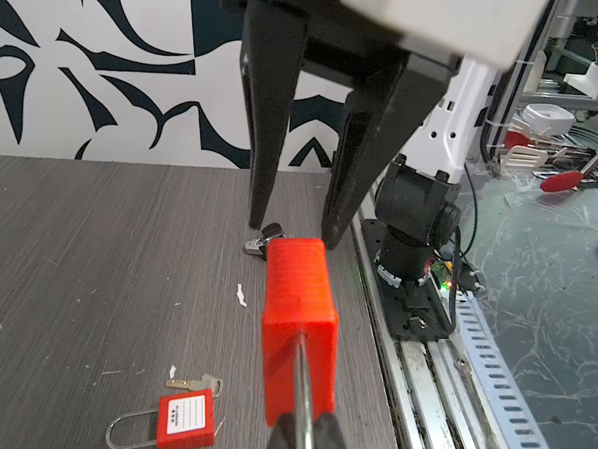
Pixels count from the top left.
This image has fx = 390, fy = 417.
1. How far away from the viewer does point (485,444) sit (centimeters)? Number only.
35.3
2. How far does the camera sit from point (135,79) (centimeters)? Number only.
66.5
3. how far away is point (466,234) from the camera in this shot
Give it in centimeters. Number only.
58.7
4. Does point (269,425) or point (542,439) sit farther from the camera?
point (542,439)
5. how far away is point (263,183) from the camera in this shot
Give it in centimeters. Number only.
15.5
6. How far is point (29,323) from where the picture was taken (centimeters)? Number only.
41.4
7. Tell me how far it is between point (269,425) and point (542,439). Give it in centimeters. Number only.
36.0
